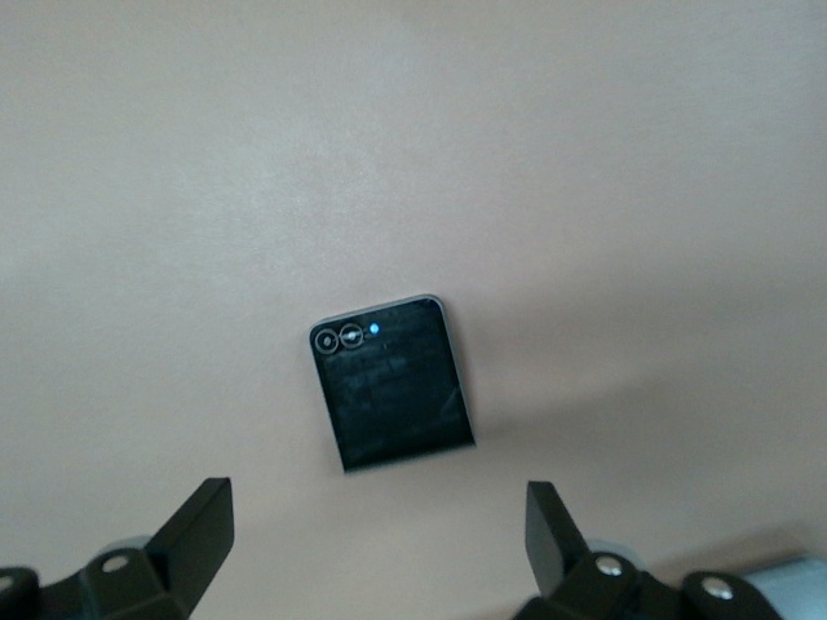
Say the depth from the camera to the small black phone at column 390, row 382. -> About 26.8 cm.
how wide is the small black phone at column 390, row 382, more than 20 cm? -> No.
